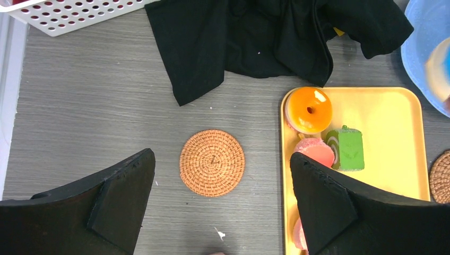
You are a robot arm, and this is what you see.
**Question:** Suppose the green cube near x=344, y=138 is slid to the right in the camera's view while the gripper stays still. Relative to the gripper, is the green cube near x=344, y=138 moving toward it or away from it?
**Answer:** Away from it.

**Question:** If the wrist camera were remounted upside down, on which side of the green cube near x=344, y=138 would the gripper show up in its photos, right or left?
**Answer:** Right.

